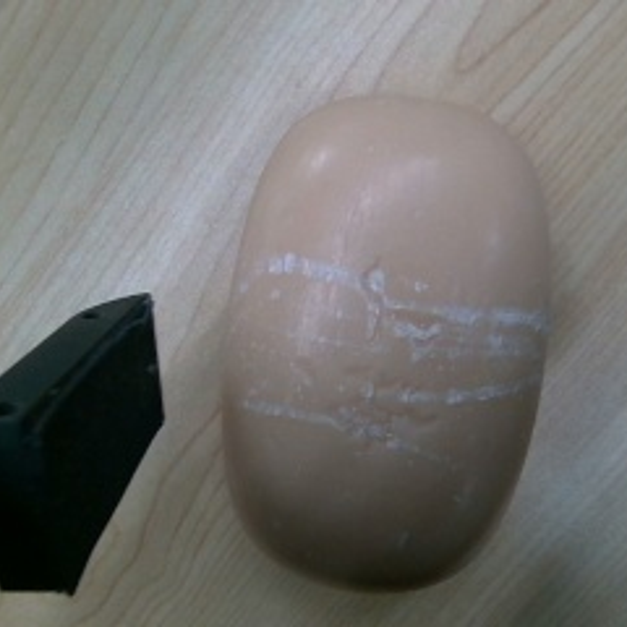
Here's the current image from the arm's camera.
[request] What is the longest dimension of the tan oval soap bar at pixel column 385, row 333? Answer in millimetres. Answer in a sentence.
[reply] Tip to tip, the tan oval soap bar at pixel column 385, row 333 measures about 89 mm.
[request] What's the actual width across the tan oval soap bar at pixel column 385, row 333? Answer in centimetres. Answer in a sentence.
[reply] The tan oval soap bar at pixel column 385, row 333 is roughly 5.5 cm across.
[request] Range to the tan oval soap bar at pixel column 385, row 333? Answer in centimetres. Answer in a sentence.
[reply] Relative to the camera, the tan oval soap bar at pixel column 385, row 333 sits at a depth of 9.4 cm.
